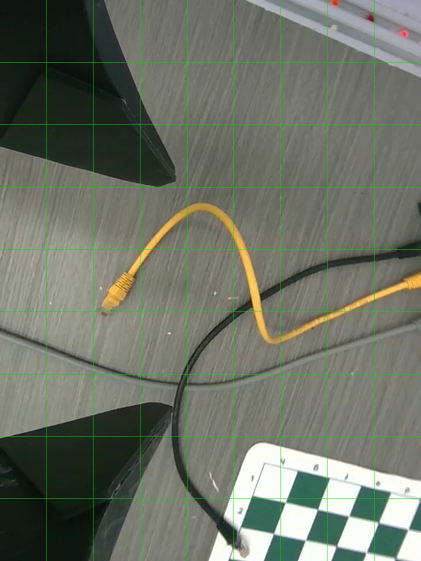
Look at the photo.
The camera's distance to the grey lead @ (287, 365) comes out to 14.1 inches.
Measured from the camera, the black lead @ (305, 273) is 13.7 inches away.
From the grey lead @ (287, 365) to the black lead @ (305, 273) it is 3.5 inches.
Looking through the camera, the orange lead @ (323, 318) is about 14.0 inches away.
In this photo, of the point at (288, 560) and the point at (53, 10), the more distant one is the point at (288, 560).
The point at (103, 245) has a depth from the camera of 13.0 inches.
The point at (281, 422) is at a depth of 14.5 inches.
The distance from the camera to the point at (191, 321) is 13.7 inches.
